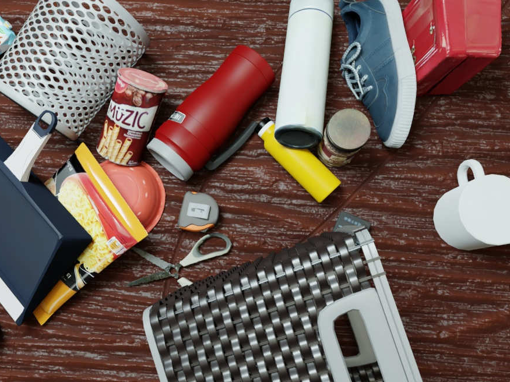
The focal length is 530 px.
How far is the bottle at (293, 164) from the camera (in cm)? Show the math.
Edge pixels: (260, 122), (331, 193)
Real size parallel to the image plane ≈ 14.6 cm
Size in pixels = √((331 − 260)² + (193 − 122)²) = 100 px
Depth = focal length × real size ÷ size in pixels = 530 × 14.6 ÷ 100 = 77.4 cm
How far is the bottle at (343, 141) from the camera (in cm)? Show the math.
Edge pixels: (361, 111), (325, 164)
Real size parallel to the image plane ≈ 8.9 cm
Size in pixels = √((361 − 325)² + (164 − 111)²) = 64 px
Depth = focal length × real size ÷ size in pixels = 530 × 8.9 ÷ 64 = 73.7 cm
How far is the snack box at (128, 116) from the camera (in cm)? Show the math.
Edge pixels: (146, 71), (115, 163)
Real size parallel to the image plane ≈ 13.8 cm
Size in pixels = √((146 − 115)² + (163 − 71)²) = 97 px
Depth = focal length × real size ÷ size in pixels = 530 × 13.8 ÷ 97 = 75.4 cm
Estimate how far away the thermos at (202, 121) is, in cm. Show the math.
Edge pixels: (261, 55), (162, 166)
Real size parallel to the image plane ≈ 21.6 cm
Size in pixels = √((261 − 162)² + (166 − 55)²) = 149 px
Depth = focal length × real size ÷ size in pixels = 530 × 21.6 ÷ 149 = 76.8 cm
